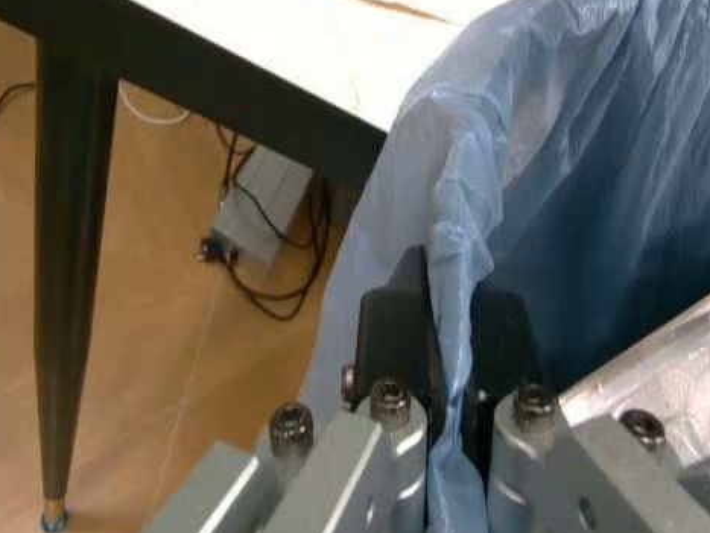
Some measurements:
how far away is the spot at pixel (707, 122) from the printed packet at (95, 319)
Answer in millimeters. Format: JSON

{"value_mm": null}

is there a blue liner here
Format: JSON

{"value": true}

